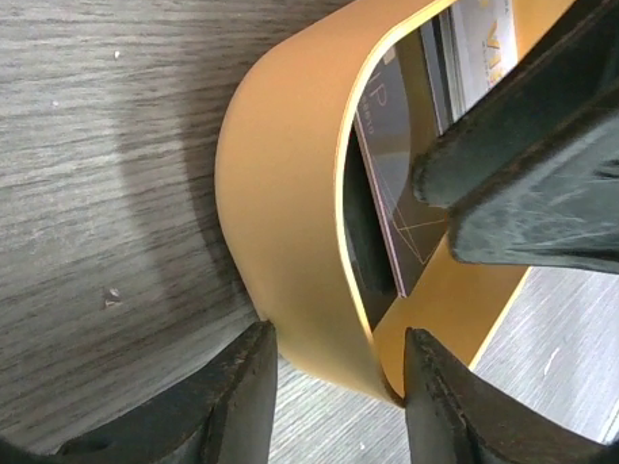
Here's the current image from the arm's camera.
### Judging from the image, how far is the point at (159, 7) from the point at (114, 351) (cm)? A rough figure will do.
8

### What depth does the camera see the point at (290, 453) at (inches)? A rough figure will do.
7

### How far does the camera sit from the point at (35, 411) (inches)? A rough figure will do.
5

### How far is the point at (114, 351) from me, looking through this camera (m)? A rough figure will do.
0.13

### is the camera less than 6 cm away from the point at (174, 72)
No

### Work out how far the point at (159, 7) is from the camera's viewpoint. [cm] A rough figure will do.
13

